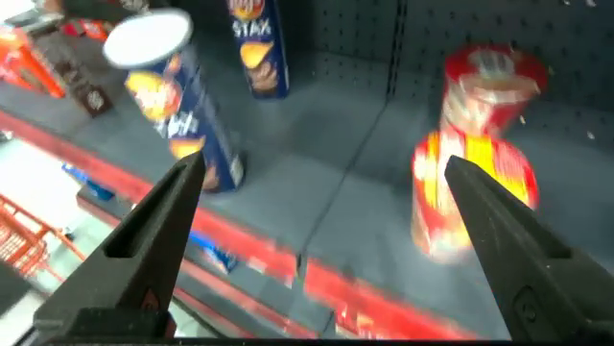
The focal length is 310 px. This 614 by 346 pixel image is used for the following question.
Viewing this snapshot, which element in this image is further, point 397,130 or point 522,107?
point 397,130

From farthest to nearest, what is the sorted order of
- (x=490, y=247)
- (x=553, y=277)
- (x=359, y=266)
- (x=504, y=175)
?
(x=359, y=266) > (x=504, y=175) > (x=490, y=247) > (x=553, y=277)

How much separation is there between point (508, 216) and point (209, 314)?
3.904 ft

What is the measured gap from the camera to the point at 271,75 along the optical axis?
47.8cm

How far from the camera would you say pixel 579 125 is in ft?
1.38

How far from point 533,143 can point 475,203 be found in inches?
16.00

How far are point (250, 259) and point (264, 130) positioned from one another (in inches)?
7.57

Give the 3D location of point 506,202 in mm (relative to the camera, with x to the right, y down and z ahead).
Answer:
(61, 10, 97)

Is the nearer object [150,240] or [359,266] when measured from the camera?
[150,240]

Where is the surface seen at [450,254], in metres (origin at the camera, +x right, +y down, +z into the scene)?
(0.146, 0.084, 0.320)

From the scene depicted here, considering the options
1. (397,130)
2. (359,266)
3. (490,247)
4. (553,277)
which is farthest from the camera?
(397,130)

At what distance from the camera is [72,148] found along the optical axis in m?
0.51

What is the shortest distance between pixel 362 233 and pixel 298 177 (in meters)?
0.11

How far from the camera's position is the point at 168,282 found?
9.1cm

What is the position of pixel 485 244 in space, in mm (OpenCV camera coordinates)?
(56, 23, 99)

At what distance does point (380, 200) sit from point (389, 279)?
0.320 ft

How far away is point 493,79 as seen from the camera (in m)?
0.35

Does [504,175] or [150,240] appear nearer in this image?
[150,240]

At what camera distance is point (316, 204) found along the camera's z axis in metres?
0.39

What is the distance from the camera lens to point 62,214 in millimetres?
1562

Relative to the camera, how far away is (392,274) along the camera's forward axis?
328mm

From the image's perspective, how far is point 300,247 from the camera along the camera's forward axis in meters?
0.36

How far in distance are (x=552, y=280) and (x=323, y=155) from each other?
1.226 feet
